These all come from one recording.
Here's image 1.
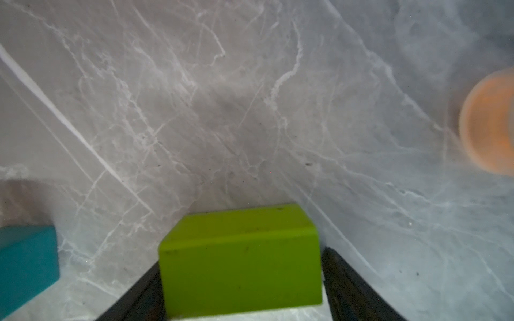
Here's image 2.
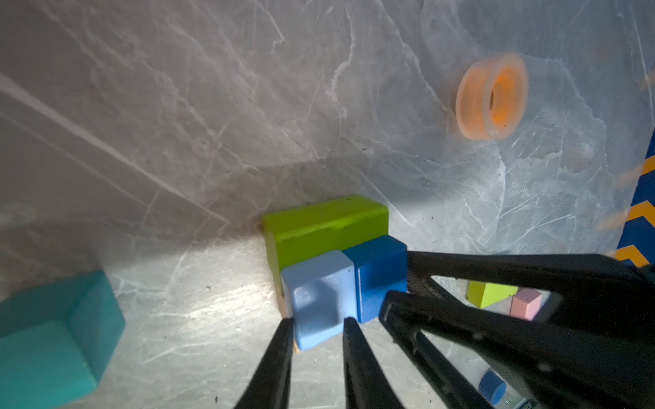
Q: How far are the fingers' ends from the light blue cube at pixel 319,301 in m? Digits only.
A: 0.012
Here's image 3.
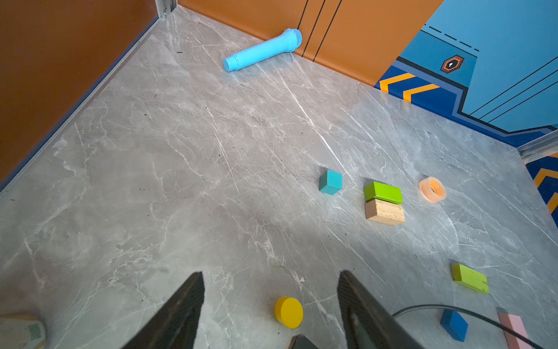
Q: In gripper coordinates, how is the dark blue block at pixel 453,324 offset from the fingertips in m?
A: right by 0.292, down by 0.256 and forward by 0.111
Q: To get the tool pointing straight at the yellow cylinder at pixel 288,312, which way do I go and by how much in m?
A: right by 0.023 and down by 0.169
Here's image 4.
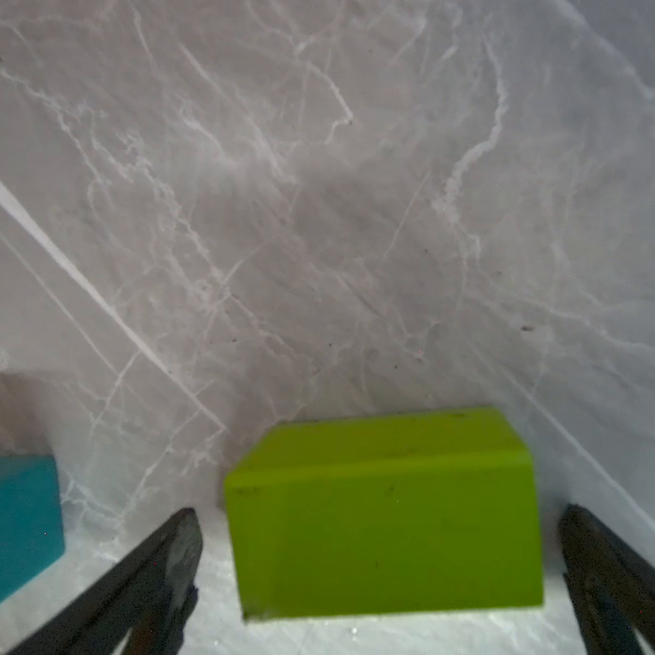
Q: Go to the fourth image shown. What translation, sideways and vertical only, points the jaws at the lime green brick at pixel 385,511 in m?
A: right by 0.002 and up by 0.025
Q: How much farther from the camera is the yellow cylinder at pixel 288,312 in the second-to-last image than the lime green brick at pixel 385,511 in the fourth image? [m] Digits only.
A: 0.174
